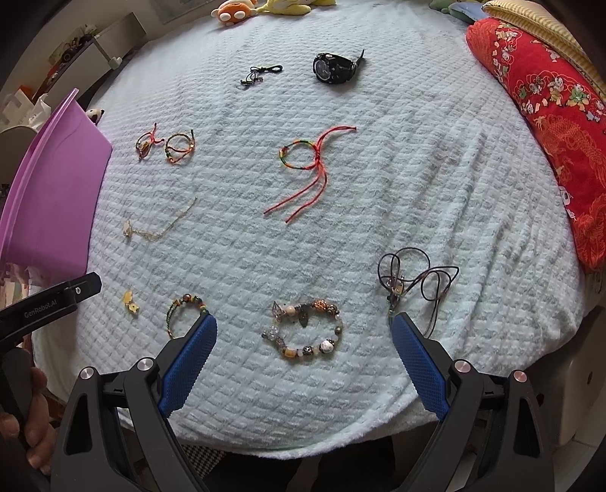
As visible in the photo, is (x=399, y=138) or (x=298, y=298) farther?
(x=399, y=138)

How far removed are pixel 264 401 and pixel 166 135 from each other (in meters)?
0.420

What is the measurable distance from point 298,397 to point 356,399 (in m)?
0.057

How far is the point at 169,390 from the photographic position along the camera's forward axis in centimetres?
6.2

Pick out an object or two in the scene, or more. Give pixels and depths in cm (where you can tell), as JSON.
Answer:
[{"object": "red string bracelet", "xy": [306, 162]}, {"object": "red patterned pillow", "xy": [548, 125]}, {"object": "black watch", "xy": [335, 67], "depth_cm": 27.1}, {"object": "beaded bracelet", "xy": [306, 329]}, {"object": "black cord necklace", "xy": [412, 280]}]

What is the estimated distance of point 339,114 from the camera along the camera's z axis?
275 millimetres

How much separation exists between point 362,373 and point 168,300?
226mm

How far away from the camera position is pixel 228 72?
1.104ft

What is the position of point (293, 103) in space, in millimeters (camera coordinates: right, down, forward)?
(-16, -228, 290)

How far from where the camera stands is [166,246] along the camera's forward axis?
253 mm

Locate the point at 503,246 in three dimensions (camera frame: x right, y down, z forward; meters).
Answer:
(0.237, -0.014, 0.201)

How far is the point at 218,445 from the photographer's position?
0.669 feet

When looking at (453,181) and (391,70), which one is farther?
(391,70)

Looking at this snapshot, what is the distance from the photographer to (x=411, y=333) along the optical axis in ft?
0.311

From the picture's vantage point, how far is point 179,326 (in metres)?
0.228

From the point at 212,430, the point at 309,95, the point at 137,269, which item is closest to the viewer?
the point at 212,430

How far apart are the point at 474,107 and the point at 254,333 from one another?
492mm

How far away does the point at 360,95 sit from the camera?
0.935ft
